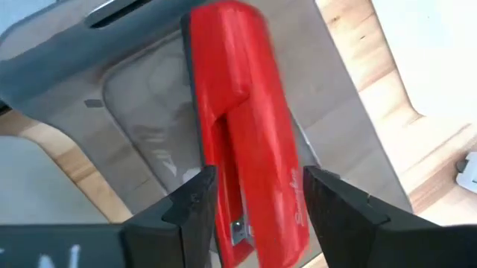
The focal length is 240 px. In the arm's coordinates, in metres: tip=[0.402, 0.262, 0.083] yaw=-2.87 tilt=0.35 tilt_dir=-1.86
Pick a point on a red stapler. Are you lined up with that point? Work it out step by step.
Red stapler: at (250, 134)
Going straight down, the gripper lands at: (246, 165)
Offset right in the picture ≈ 0.002 m
Offset up in the picture ≈ 0.019 m
Picture right, in the arm's axes = (cos(yaw), sin(yaw)) = (cos(-2.87), sin(-2.87)) = (-0.963, -0.268)
Picture up, in the arm's axes = (-sin(yaw), cos(yaw)) = (0.268, -0.963)
Move = offset right × picture right + offset up × picture up = 0.002 × (-0.963, -0.268) + 0.019 × (0.268, -0.963) = (0.003, -0.019) m
Goal = tip + move = (0.402, 0.262) + (0.003, -0.019) = (0.405, 0.243) m
Distance to move = √(0.003² + (-0.019)²) = 0.019 m
Lined up (within 0.02 m)? 0.019 < 0.02, so yes
